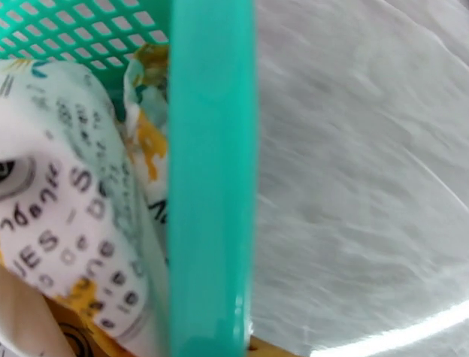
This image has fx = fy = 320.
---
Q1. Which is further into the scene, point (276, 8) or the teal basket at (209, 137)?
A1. Farther: point (276, 8)

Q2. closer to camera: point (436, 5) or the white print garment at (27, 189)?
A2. Pretty sure it's the white print garment at (27, 189).

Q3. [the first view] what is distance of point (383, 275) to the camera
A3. About 151 mm.

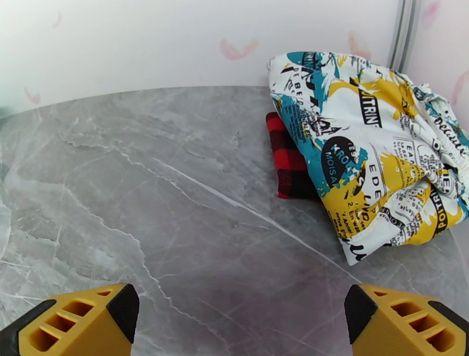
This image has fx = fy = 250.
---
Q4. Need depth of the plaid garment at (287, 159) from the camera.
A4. Maybe 233 mm.

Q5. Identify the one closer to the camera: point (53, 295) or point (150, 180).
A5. That would be point (53, 295).

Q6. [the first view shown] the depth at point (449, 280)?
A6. Roughly 143 mm.

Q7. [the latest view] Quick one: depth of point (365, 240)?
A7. Roughly 171 mm.

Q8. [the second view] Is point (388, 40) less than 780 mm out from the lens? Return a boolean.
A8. true

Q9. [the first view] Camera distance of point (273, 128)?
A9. The depth is 158 mm.

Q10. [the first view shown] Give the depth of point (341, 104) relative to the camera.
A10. It's about 151 mm away.

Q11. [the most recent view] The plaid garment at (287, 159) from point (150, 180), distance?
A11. Somewhere around 146 mm.

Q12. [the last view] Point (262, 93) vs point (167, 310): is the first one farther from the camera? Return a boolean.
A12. true

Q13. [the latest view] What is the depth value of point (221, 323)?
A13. Estimated at 156 mm.

